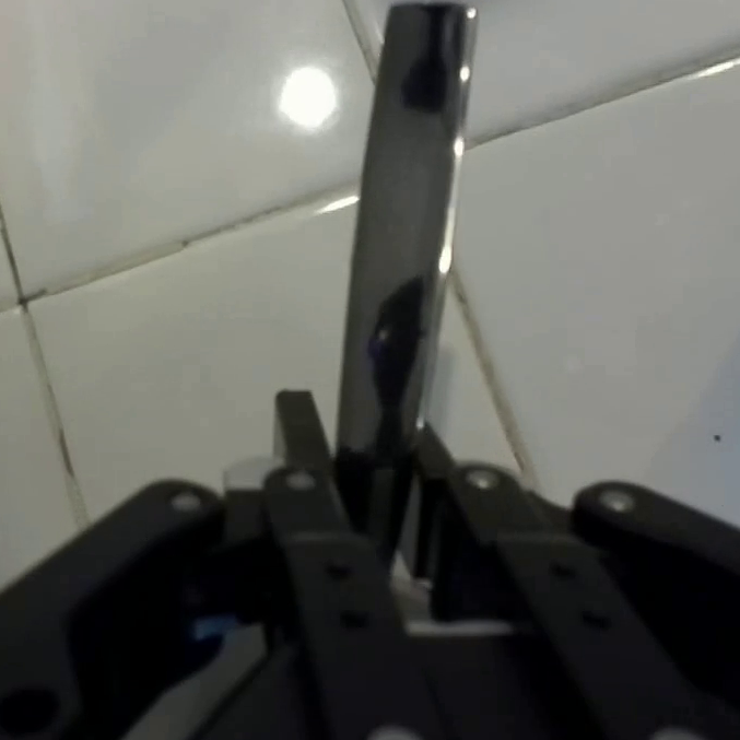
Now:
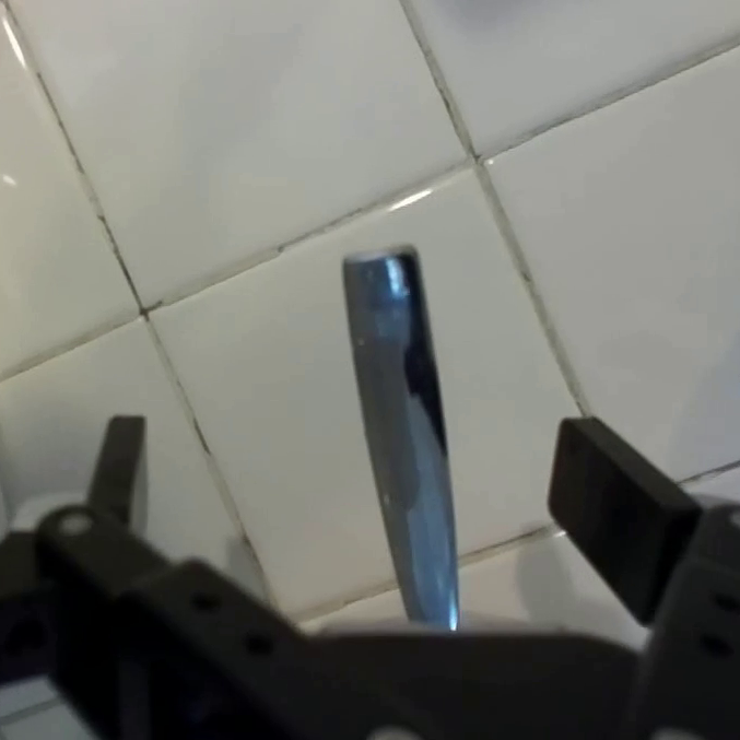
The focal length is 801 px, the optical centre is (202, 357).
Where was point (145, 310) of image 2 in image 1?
[25, 300]
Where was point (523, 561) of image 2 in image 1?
hidden
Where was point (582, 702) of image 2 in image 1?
on the gripper
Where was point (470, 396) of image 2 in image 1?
hidden
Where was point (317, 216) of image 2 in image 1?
[231, 211]
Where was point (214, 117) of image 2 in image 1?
[133, 98]
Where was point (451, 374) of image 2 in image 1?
hidden
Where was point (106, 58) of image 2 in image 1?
[28, 30]
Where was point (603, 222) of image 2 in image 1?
[552, 243]
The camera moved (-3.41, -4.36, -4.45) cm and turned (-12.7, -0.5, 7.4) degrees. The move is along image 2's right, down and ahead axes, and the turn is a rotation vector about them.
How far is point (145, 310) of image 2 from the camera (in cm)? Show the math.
Match in image 1: (25, 300)
Lens distortion: small
Corrected for the turn = (25, 300) rotated by (12.7, 0.5, -7.4) degrees = (8, 141)
Shift in y = 141 - 310 = -169 px
Pixels from centre = 141 - 357 = -216 px
Depth = (focal length * move down - pixels from centre * move ahead) / shift = (801 * (-4.36) - (-216) * (-4.45)) / (-169) = (-3492.36 - 961.2) / (-169) = -4453.56 / (-169) = 26.4 cm
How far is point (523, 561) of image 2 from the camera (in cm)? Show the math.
Match in image 1: hidden, so can't triangulate
Depth ~ 24.6 cm
